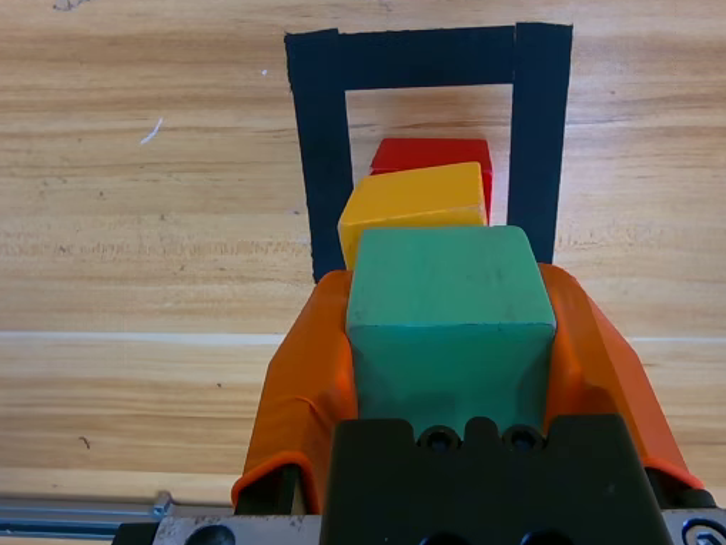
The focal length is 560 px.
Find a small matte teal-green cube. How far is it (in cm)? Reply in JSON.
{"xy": [448, 324], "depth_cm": 11.0}
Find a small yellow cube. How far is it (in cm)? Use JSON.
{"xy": [412, 206], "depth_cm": 14.8}
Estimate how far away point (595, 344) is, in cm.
10.5
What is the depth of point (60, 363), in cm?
27.8
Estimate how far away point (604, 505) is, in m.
0.067
